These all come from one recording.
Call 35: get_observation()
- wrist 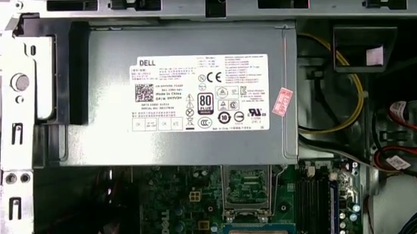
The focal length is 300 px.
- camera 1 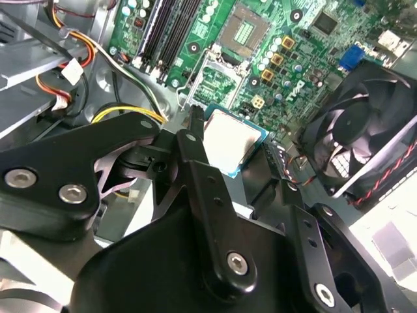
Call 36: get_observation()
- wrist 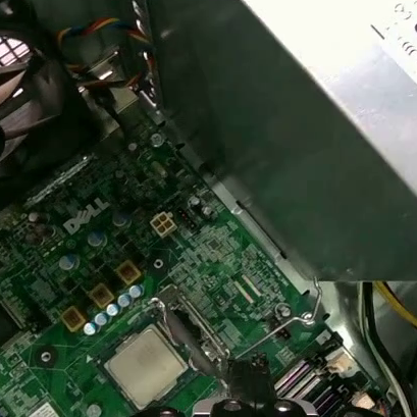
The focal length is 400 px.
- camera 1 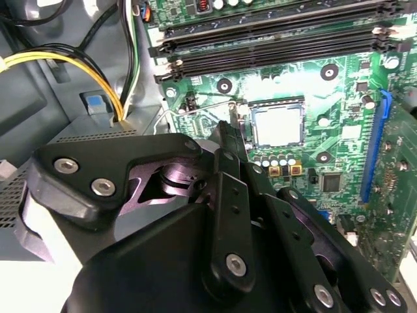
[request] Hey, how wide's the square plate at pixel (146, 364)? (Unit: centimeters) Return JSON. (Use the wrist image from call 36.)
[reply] {"estimate_cm": 3.3}
